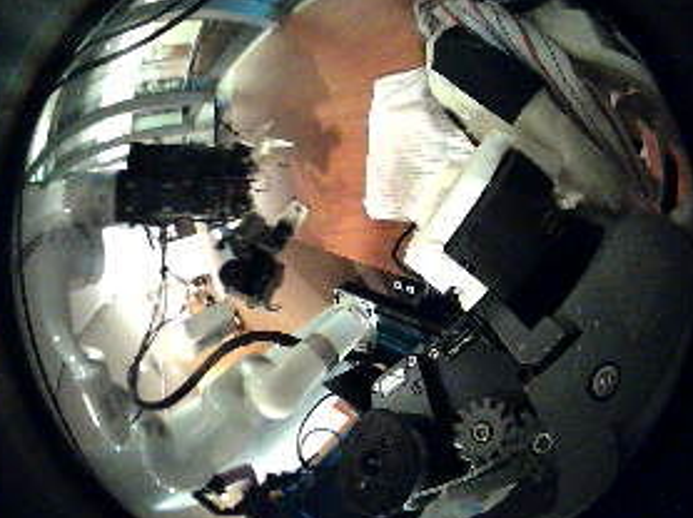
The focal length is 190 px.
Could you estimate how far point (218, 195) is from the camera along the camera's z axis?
156mm

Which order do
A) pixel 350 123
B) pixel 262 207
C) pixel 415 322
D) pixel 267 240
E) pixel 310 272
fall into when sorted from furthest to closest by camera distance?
1. pixel 310 272
2. pixel 262 207
3. pixel 415 322
4. pixel 350 123
5. pixel 267 240

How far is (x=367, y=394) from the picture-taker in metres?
0.421

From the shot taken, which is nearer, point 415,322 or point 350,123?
point 350,123

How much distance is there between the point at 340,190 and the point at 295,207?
0.418ft

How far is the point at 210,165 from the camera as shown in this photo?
0.466 feet

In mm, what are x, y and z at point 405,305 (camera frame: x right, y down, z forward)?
(137, 109, 424)

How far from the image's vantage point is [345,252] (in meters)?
0.371

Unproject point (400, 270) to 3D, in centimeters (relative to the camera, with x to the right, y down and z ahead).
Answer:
(8.8, 1.9, 30.4)

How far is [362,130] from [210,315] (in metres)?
6.512

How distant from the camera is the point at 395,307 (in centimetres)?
42.0

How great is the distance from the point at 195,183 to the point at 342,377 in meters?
0.539

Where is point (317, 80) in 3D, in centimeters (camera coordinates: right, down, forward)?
(-5.8, -33.3, 26.2)

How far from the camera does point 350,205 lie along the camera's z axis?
0.323 meters

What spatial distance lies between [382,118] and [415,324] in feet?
1.294

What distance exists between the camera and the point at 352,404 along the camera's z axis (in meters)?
0.369

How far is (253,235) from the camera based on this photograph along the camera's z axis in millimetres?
202

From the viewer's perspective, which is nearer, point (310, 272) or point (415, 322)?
point (415, 322)

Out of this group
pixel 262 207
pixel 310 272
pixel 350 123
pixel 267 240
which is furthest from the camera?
pixel 310 272

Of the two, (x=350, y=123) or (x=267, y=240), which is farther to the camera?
(x=350, y=123)

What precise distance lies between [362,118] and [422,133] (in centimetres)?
11.1

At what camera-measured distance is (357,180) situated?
11.60 inches

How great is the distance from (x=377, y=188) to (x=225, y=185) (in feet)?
0.642
